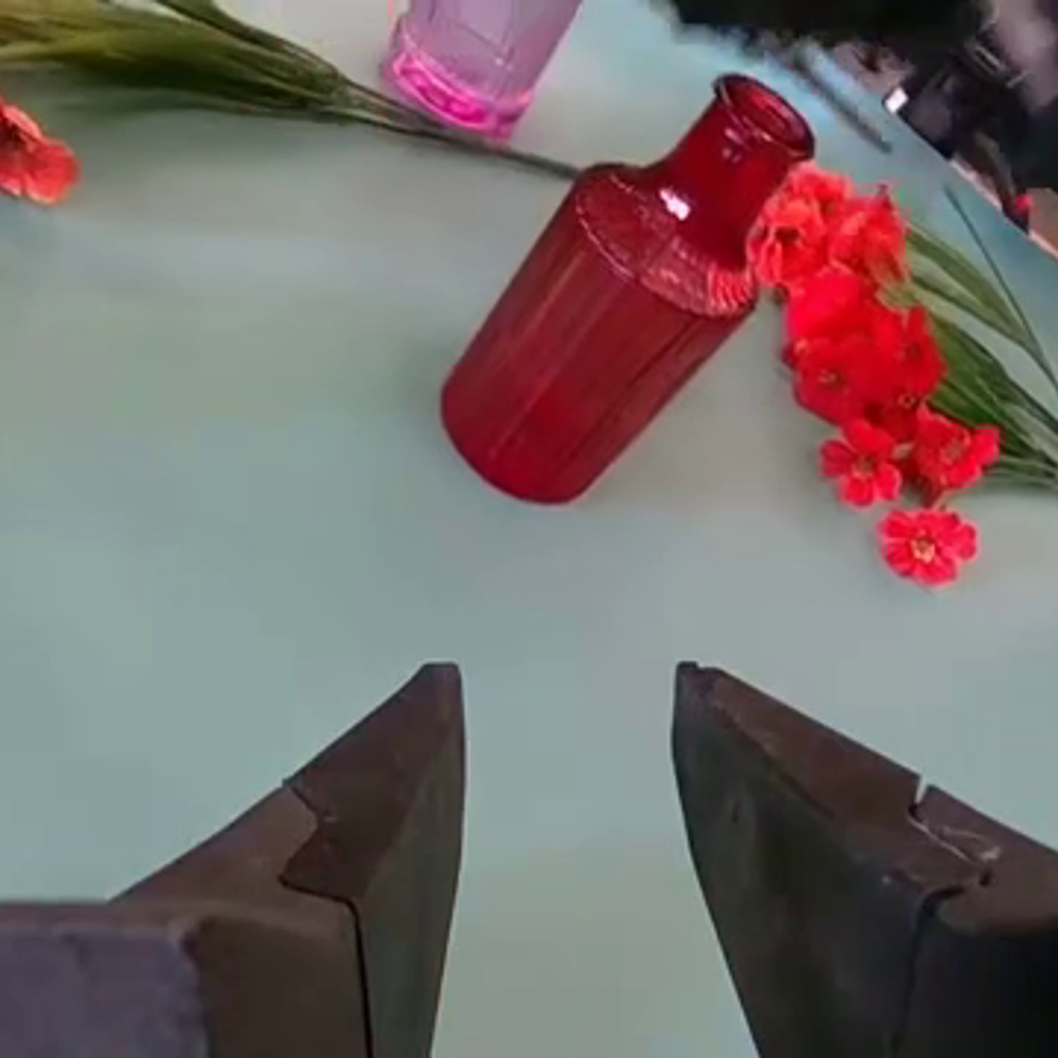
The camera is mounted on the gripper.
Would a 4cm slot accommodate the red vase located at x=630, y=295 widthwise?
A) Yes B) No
B

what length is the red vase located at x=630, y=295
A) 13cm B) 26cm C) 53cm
A

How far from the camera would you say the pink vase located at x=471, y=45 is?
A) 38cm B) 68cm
A

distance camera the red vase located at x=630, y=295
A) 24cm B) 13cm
A

